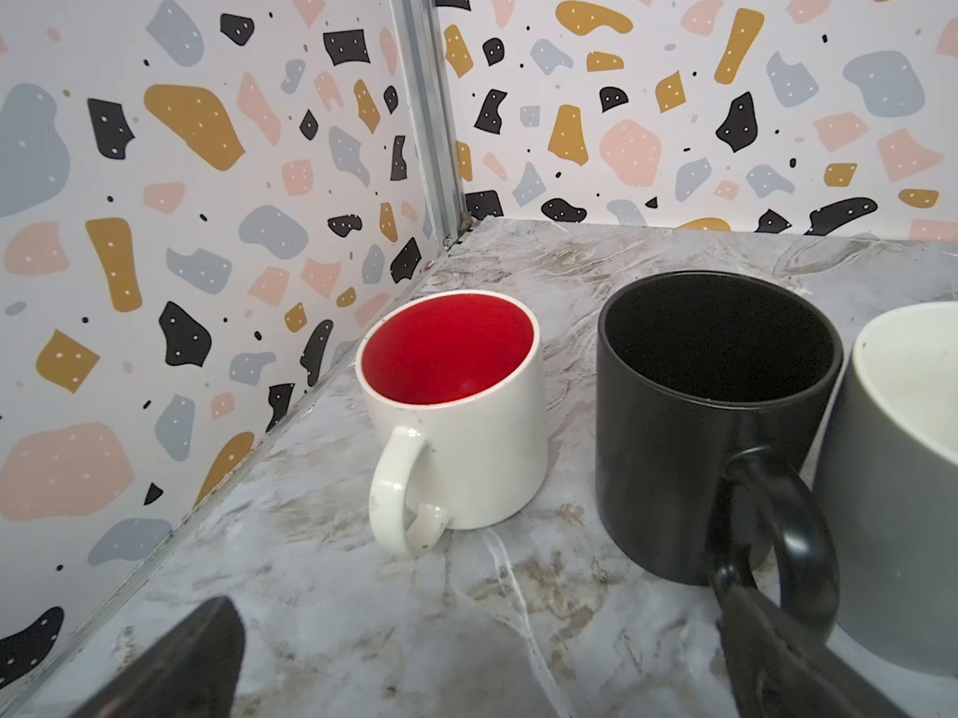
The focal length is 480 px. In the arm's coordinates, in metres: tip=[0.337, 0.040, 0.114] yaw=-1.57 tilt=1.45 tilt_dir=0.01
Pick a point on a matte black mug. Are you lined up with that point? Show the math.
Matte black mug: pixel (700, 418)
Where the gripper would land if lowered straight down: below the picture
Error right in the picture ≈ 0.065 m
Error up in the picture ≈ 0.061 m
Picture right, in the arm's axes = (cos(yaw), sin(yaw)) = (cos(-1.57), sin(-1.57)) = (0.001, -1.000)
Picture up, in the arm's axes = (-sin(yaw), cos(yaw)) = (1.000, 0.001)
Move = error right × picture right + error up × picture up = 0.065 × (0.001, -1.000) + 0.061 × (1.000, 0.001) = (0.061, -0.065) m
Target = tip + move = (0.337, 0.040) + (0.061, -0.065) = (0.398, -0.025) m
Length of the move = √(0.061² + (-0.065)²) = 0.089 m
Lined up (within 0.02 m)? 0.089 ≥ 0.02, so no
